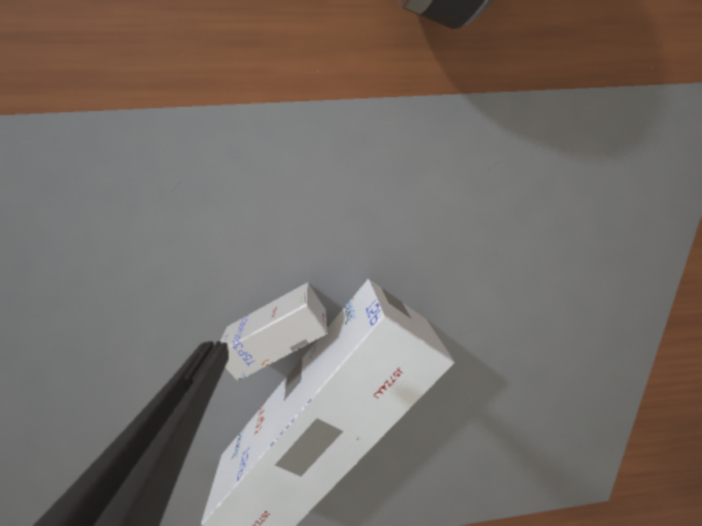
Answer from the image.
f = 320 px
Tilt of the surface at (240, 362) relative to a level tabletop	0°
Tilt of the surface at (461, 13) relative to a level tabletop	83°
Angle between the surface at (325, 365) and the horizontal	90°
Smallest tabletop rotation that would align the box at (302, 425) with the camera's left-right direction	52°
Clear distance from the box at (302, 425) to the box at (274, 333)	10 mm
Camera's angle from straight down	21°
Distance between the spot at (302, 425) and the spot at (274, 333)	56 mm
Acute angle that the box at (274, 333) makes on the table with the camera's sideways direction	28°
